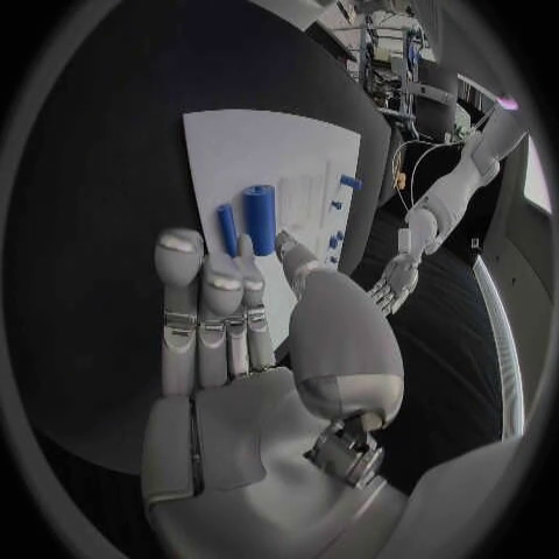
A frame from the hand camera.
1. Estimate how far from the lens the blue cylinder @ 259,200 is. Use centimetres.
~14.8 centimetres.
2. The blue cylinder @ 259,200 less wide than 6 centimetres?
Yep.
